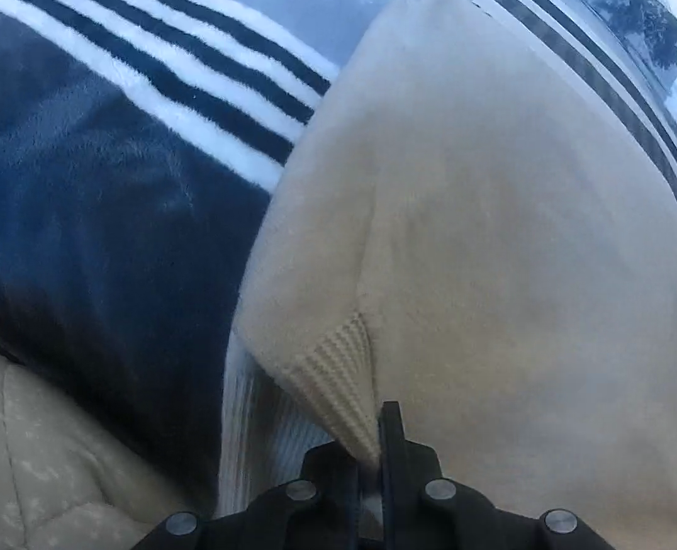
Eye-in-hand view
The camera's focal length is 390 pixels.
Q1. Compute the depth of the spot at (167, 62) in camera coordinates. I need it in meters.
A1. 0.153 m.

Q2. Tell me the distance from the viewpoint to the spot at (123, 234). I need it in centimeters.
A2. 12.9 cm.

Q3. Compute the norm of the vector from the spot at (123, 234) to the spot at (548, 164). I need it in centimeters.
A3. 22.7 cm.

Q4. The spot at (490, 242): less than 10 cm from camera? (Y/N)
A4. N.

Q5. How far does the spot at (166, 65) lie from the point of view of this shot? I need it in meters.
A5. 0.153 m.

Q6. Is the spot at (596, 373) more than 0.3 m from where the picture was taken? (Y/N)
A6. N.

